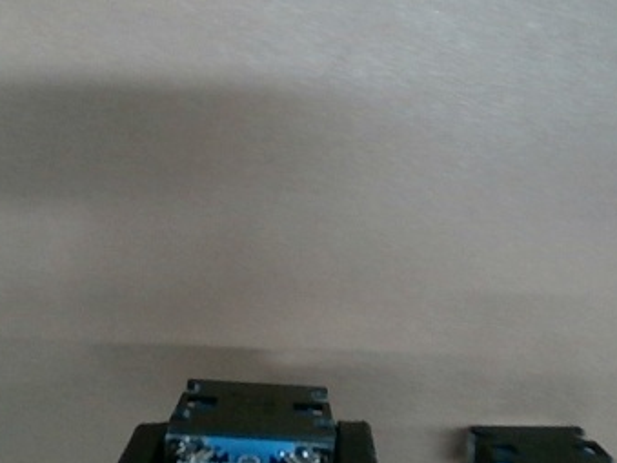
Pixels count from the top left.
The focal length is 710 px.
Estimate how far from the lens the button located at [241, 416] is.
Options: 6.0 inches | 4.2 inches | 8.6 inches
6.0 inches
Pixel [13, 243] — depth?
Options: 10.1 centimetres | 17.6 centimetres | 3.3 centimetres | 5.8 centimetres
17.6 centimetres
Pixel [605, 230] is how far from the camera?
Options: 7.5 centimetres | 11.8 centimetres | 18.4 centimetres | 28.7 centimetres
18.4 centimetres
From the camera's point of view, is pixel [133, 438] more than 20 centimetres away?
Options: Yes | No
No
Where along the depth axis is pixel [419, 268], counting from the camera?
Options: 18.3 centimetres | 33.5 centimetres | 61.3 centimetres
18.3 centimetres
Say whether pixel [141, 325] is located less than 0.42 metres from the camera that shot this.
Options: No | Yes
Yes
